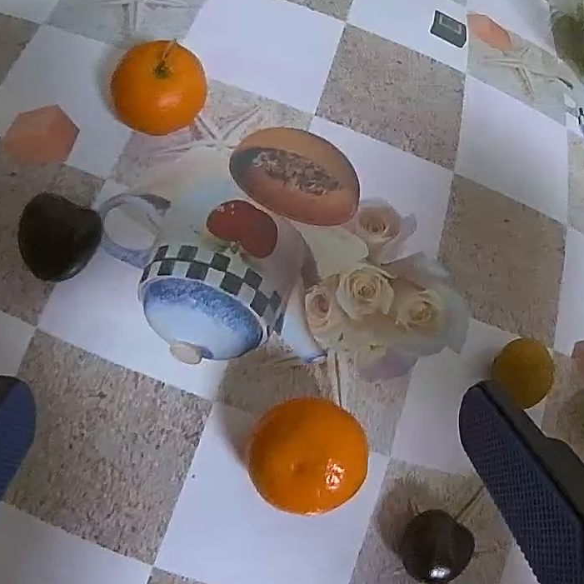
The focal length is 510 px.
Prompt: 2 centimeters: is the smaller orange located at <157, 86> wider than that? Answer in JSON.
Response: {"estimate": true}

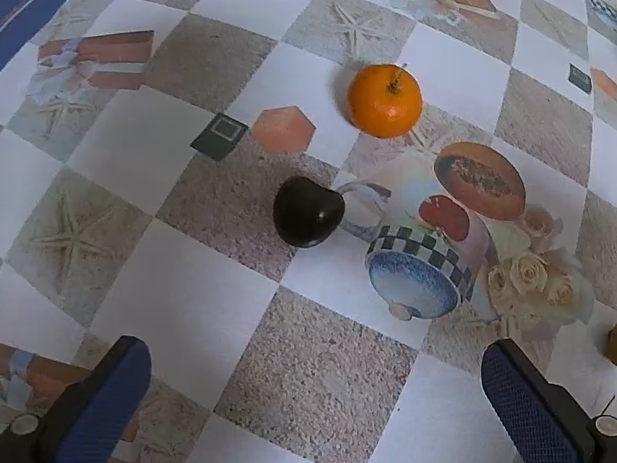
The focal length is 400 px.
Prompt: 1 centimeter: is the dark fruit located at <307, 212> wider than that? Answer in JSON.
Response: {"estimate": true}

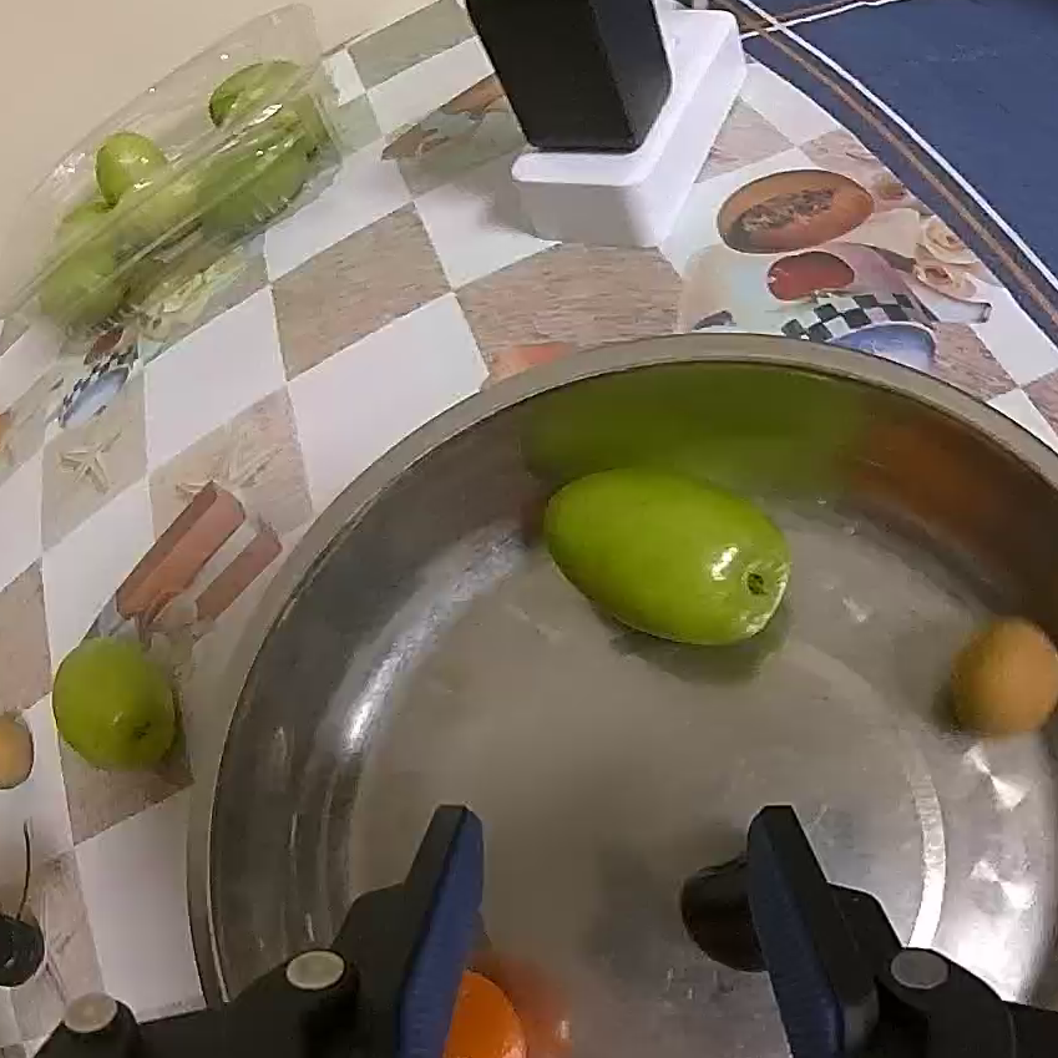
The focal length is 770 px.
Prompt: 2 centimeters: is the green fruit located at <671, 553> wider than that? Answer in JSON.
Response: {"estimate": true}

